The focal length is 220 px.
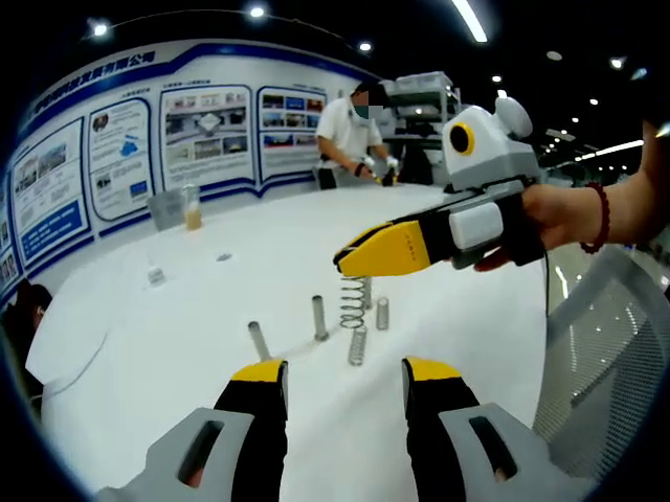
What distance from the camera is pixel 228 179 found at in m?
1.92

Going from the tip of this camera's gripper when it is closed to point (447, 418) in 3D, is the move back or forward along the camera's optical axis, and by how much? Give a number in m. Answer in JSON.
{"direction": "back", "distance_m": 0.061}

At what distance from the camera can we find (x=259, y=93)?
1747 mm

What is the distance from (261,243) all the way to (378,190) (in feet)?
3.26

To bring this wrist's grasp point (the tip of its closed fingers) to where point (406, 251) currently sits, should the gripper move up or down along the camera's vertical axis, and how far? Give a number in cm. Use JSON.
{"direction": "up", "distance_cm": 6.1}

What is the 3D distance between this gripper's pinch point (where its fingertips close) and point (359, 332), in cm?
14.0

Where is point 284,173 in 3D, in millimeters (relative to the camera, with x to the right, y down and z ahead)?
(-637, -945, 2339)

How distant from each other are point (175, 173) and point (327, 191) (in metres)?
1.46

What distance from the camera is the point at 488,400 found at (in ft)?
0.47

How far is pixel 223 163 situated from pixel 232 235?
1.68 metres

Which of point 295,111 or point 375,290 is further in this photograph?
point 295,111

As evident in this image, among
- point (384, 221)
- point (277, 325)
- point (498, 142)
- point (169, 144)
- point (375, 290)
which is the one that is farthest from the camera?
point (169, 144)

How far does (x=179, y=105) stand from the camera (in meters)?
1.24

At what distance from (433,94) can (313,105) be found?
4.667 feet

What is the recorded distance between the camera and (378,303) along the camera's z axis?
294mm

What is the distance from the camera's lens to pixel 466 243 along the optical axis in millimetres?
106

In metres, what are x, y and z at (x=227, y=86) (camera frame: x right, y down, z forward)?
(-1.106, -1.670, 1.485)

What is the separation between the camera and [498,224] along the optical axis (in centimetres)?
10.1

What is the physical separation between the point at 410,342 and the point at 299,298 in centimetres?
17.3

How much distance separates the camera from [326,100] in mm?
2335

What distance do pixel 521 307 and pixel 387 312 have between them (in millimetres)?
228

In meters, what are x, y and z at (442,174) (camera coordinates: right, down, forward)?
(1.111, -0.897, 2.123)

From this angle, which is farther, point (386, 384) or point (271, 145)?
point (271, 145)

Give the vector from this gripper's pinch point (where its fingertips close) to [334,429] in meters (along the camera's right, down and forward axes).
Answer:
(-0.008, 0.086, 0.029)

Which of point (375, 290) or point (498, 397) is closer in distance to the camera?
point (498, 397)

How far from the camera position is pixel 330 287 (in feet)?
1.16

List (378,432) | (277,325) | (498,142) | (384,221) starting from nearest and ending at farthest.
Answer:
(498,142) → (378,432) → (277,325) → (384,221)
